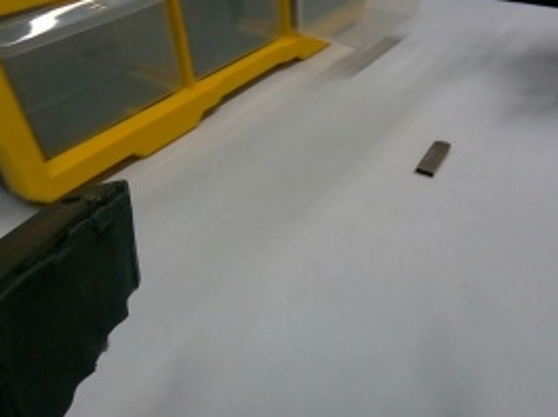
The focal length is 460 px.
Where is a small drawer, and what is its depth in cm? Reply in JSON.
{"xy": [87, 51], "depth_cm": 26.2}
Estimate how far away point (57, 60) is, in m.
0.248
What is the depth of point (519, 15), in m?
0.524
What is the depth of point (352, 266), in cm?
23.1
